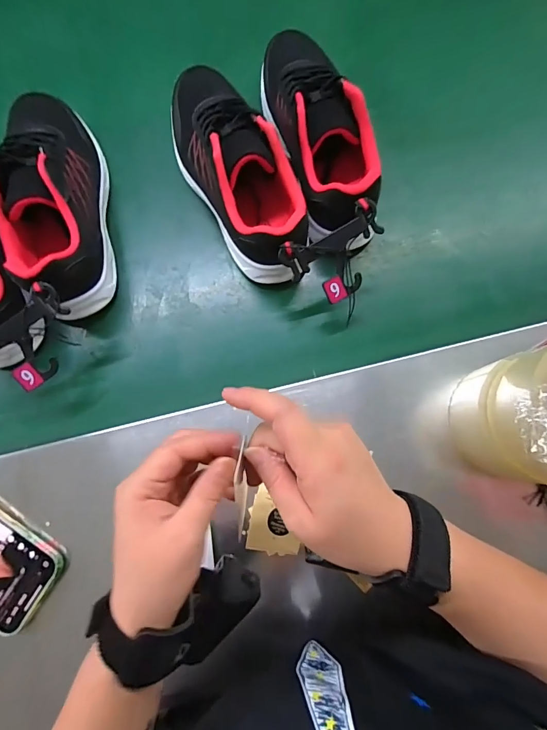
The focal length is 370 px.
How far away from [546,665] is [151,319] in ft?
1.385

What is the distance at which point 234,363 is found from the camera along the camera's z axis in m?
0.396

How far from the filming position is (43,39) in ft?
1.642

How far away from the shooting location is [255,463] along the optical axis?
218 mm

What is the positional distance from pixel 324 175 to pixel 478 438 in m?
0.321

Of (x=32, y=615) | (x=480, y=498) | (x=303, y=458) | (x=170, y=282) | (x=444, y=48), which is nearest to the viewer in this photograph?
(x=303, y=458)

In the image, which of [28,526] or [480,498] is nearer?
[28,526]

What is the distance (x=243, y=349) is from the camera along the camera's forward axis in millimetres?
401

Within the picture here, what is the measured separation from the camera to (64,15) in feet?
1.704

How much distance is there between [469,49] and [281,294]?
60.7cm

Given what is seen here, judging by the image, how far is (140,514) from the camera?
0.209 metres

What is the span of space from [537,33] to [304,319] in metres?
0.654

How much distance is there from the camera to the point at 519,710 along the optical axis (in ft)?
0.675

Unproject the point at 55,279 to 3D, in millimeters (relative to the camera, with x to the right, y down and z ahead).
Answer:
(-202, -79, 341)

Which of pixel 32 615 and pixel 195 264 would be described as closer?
pixel 32 615

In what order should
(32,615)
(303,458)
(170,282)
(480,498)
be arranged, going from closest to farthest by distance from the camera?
1. (303,458)
2. (32,615)
3. (170,282)
4. (480,498)

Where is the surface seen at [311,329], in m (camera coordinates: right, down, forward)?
(0.042, -0.039, 0.408)

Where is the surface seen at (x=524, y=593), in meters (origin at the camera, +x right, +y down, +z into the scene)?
(0.165, 0.150, 0.242)

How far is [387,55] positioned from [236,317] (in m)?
0.644

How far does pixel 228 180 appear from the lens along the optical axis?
361 mm

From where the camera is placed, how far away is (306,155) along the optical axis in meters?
0.369

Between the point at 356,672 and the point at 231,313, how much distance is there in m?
0.325
